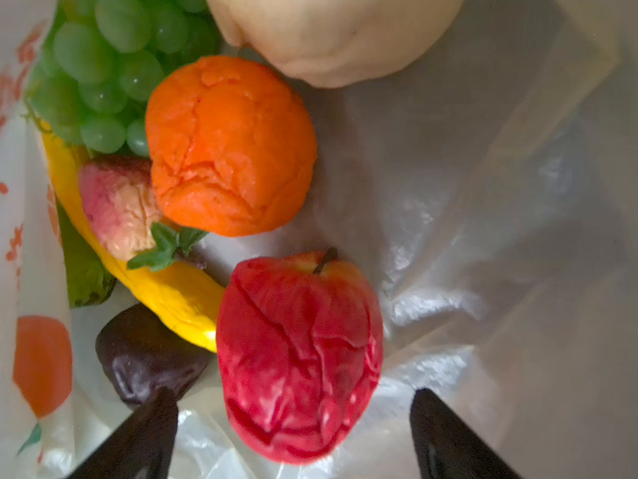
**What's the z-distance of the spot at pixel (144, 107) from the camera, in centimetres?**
13.7 cm

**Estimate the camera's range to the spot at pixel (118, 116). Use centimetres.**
13.1 cm

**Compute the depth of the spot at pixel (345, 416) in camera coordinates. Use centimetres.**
11.0 cm

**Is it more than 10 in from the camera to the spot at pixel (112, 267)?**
no

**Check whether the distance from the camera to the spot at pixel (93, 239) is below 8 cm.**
no

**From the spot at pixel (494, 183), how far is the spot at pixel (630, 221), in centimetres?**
4.2 cm

